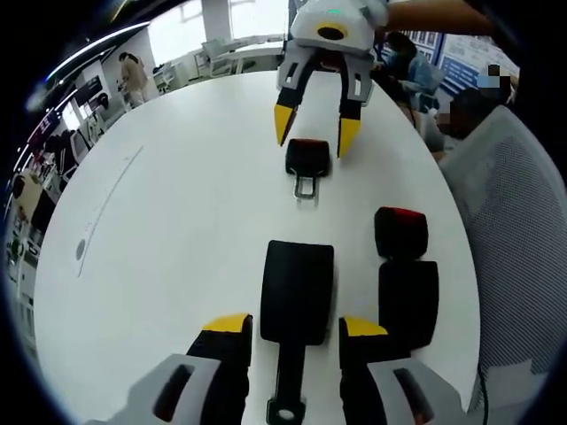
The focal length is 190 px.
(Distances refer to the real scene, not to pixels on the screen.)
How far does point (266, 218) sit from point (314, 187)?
62mm

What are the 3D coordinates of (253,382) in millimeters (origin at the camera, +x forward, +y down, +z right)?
(109, 127, -30)

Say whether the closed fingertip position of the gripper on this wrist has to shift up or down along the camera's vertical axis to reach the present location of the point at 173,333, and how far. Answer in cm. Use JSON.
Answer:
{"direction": "down", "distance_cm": 4.1}

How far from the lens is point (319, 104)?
1.001 ft

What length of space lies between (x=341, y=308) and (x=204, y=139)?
300mm

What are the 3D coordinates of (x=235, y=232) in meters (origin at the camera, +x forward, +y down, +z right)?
(0.175, 0.007, -0.054)

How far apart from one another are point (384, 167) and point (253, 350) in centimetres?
25.2

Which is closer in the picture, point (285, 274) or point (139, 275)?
point (285, 274)

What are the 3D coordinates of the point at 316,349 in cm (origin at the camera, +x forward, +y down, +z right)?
(12.4, 9.8, 2.0)

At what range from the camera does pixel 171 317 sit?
0.133 meters

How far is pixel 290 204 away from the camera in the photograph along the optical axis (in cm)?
18.9

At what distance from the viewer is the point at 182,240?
0.562 ft

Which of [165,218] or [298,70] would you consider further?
[165,218]

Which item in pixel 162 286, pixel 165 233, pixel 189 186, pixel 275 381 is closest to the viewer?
pixel 275 381

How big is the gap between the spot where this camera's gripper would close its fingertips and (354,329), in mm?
47

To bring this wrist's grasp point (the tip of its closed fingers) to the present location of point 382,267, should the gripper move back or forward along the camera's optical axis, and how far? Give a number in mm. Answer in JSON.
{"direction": "forward", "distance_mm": 24}

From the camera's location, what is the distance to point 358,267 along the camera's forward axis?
15.6 centimetres

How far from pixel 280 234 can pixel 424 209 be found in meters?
0.176

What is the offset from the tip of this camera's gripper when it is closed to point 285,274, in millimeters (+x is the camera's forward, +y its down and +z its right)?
(8, -26, -7)

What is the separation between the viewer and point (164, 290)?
0.476 feet

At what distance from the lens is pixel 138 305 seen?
13.5 centimetres

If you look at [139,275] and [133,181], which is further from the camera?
[133,181]

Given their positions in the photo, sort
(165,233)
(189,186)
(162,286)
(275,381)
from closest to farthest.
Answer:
(275,381), (162,286), (165,233), (189,186)

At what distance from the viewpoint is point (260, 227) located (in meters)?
0.177

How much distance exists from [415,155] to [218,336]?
0.328 metres

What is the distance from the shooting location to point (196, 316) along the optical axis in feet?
0.445

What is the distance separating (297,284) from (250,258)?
59 mm
